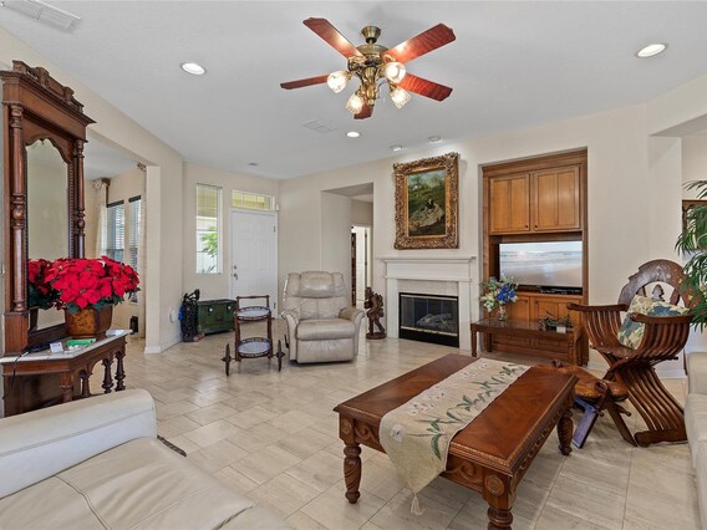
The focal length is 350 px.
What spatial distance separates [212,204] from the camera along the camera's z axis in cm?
633

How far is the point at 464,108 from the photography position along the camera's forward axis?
12.1 feet

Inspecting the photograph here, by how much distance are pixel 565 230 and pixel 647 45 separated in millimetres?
2121

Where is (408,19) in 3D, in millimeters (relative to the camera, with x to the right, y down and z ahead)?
(363, -1591, 2281)

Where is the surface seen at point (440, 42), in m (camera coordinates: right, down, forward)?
(0.49, -1.26, 1.99)

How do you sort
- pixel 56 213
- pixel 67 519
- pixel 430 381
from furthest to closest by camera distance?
1. pixel 56 213
2. pixel 430 381
3. pixel 67 519

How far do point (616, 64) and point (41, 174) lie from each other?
4312mm

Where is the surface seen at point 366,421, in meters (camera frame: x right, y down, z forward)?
(0.07, 0.76, 1.72)

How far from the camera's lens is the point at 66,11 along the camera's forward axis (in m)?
2.30

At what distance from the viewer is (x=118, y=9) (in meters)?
2.25

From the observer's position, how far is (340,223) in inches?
273

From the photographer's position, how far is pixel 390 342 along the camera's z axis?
5235 millimetres

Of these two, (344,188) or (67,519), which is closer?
(67,519)

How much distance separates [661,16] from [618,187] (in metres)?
1.89

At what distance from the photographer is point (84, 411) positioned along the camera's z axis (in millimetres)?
1443

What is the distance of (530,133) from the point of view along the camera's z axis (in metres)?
4.22

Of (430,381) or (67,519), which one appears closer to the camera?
(67,519)

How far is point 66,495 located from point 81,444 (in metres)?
0.23

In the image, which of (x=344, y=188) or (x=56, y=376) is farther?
(x=344, y=188)

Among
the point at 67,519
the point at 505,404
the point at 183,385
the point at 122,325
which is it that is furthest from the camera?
the point at 122,325

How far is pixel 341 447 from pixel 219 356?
9.05 feet

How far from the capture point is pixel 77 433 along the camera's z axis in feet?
4.57

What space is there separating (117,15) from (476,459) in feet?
10.5
